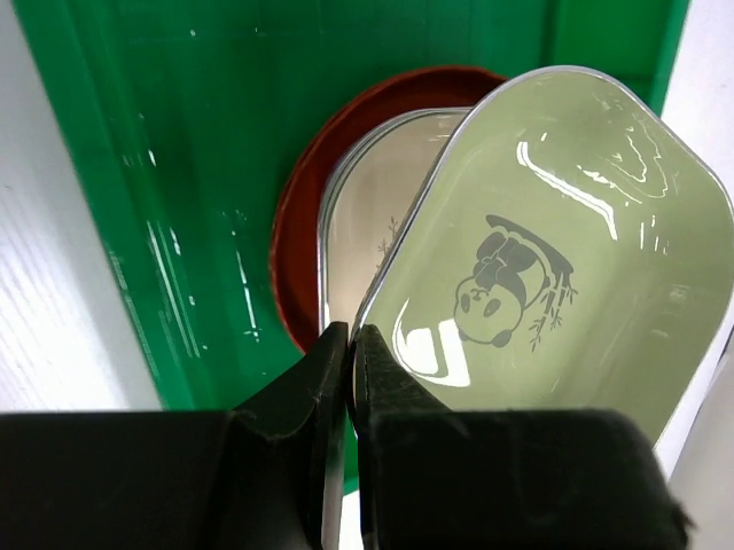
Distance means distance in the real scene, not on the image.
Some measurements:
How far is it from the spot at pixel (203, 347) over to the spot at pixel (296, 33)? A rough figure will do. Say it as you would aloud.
Fifteen centimetres
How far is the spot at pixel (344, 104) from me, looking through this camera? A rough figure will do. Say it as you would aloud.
Twenty centimetres
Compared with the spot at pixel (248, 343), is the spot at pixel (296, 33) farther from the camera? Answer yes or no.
No
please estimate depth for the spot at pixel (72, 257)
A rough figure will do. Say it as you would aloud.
Eighteen centimetres
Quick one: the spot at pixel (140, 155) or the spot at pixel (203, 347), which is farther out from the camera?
The spot at pixel (203, 347)
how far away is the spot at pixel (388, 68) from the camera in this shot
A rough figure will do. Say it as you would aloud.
Twenty-one centimetres
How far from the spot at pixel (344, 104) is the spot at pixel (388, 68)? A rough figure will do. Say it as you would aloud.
Three centimetres
